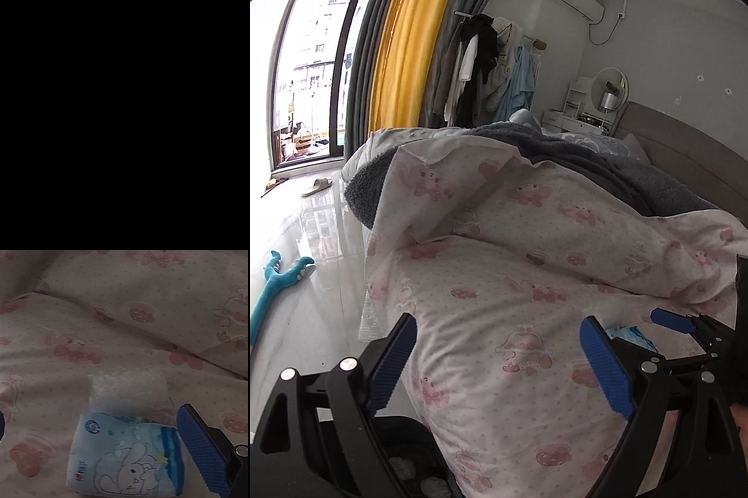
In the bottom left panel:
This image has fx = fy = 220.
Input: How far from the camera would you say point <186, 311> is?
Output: I'd estimate 20.3 cm.
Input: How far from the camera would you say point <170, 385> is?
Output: I'd estimate 19.7 cm.
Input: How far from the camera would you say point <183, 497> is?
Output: I'd estimate 12.7 cm.
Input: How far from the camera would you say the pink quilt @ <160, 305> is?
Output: I'd estimate 21.4 cm.
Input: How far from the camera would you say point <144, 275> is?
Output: I'd estimate 21.3 cm.
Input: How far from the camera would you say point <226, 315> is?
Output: I'd estimate 18.6 cm.
